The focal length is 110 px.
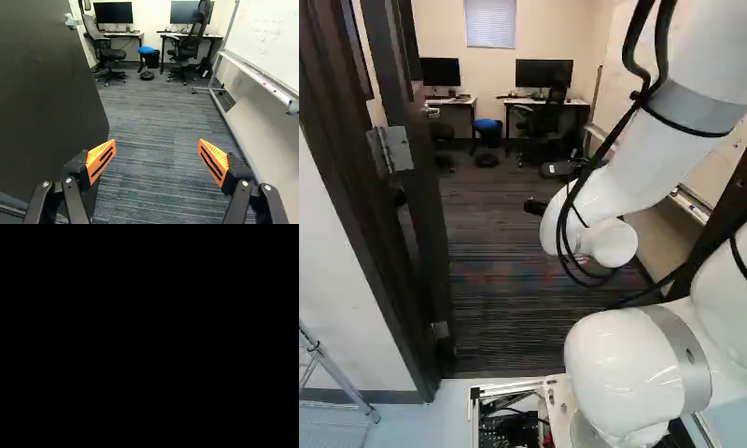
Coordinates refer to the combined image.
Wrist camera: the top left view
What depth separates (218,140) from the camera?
4.110ft

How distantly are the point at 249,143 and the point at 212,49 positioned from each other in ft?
7.988

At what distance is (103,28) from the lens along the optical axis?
8.901 feet

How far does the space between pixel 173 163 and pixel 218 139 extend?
24.16 inches

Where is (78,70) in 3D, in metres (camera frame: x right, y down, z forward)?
(-0.470, -0.288, 0.694)

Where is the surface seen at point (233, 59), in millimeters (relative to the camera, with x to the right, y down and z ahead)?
(917, -658, 1256)

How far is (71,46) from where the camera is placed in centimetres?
64.3

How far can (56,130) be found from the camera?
0.468 m

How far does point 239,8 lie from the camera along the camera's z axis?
3.955ft

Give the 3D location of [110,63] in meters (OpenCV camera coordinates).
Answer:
(-0.820, -1.002, 2.101)

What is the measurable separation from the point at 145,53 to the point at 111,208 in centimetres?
224.7

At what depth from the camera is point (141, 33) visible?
8.212 feet

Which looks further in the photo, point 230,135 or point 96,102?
point 230,135

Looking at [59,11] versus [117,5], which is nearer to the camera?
[59,11]

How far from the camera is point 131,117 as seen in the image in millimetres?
1527

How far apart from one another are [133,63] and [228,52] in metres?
2.520

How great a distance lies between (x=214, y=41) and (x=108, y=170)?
3.177m

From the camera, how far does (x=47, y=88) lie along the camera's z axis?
436 mm

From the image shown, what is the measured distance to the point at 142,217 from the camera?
30.62 inches

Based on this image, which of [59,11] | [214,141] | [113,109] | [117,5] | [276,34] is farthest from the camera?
[117,5]

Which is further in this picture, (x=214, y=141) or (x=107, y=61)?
(x=107, y=61)

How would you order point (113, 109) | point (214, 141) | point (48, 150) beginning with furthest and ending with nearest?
point (113, 109), point (214, 141), point (48, 150)

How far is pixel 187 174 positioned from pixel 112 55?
6.880 feet
